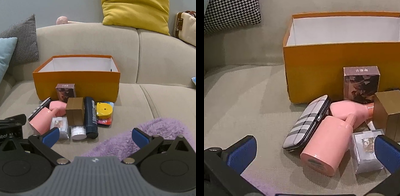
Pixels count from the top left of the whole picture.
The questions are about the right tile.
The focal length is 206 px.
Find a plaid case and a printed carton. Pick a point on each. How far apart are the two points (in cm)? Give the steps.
Plaid case: at (306, 122), depth ≈ 29.4 cm
Printed carton: at (360, 82), depth ≈ 31.5 cm
Gap across the image ≈ 10.2 cm
Depth gap = 31.5 − 29.4 = 2.1 cm
Distance = √(gap across the image² + depth gap²) = √(10.2² + 2.1²) = 10.4 cm
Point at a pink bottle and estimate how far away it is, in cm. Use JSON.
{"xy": [327, 147], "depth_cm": 25.7}
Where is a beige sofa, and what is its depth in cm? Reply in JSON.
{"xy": [237, 98], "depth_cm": 42.2}
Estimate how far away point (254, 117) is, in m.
0.37
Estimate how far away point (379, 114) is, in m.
0.29
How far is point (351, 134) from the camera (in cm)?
28.2
